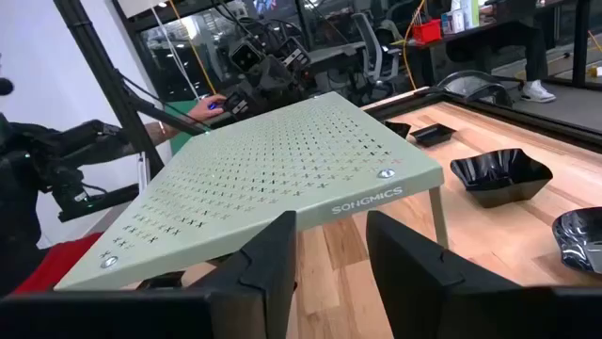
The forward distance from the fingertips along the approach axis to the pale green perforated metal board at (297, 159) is 13 cm.
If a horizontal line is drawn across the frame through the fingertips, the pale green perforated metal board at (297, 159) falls above it.
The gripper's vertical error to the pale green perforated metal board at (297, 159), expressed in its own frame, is 2 cm down.
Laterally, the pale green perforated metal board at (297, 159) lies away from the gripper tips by 2 cm to the left.
